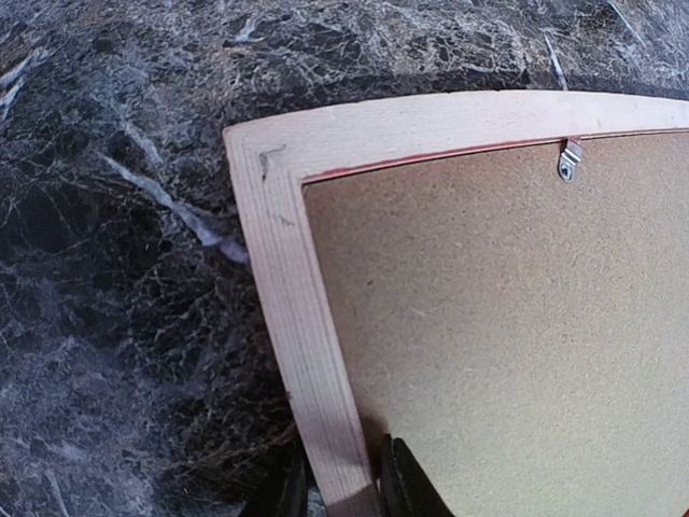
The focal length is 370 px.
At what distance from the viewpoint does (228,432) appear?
0.096 meters

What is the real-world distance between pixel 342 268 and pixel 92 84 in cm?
9.4

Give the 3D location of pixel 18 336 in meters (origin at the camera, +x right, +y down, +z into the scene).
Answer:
(-0.096, 0.023, 0.082)

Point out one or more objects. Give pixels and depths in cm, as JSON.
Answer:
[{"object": "small metal turn clip", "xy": [567, 161], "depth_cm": 11.0}]

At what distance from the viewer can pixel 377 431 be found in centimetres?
9.8

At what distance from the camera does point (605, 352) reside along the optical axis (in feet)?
0.376

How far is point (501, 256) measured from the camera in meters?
0.105

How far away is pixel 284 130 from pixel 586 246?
0.110 meters

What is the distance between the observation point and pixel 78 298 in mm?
87

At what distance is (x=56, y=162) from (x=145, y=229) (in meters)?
0.037

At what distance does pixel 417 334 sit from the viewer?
0.100 m

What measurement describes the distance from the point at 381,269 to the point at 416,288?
0.037 feet

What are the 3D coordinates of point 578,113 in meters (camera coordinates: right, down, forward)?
(0.089, -0.053, 0.107)

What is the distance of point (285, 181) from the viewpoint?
8.7cm

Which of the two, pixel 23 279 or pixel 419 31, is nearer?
pixel 23 279

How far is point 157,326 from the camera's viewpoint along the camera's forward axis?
9.2 cm
